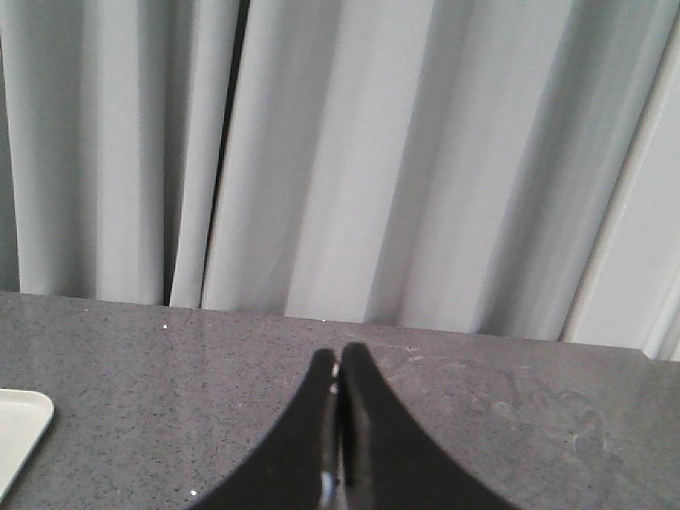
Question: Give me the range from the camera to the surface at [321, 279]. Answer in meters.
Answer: 0.761 m

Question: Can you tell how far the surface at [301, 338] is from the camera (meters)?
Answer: 0.703 m

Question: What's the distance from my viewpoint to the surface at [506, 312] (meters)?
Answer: 0.799 m

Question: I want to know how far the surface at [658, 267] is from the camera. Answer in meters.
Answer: 0.734 m

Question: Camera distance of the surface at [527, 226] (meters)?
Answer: 0.744 m

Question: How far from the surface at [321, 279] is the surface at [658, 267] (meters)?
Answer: 0.470 m

